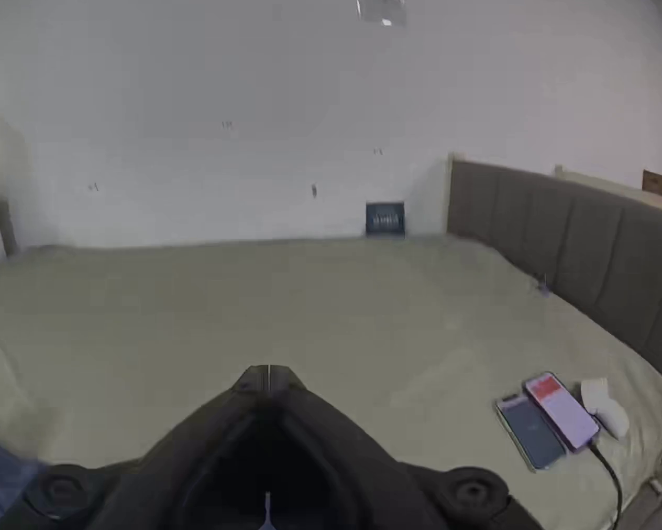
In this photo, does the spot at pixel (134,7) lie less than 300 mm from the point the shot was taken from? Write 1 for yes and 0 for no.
0

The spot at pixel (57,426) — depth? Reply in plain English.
The depth is 272 mm.

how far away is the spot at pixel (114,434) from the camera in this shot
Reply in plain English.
Roughly 303 mm from the viewpoint.

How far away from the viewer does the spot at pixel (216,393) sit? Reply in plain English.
Roughly 420 mm from the viewpoint.

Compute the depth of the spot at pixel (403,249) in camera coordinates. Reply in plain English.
Roughly 1049 mm from the viewpoint.

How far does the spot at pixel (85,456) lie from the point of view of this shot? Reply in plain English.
I'd say 253 mm.

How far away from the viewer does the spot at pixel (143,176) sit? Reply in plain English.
1020 mm from the camera.

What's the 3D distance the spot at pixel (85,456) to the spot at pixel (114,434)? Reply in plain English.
Best guess: 57 mm.

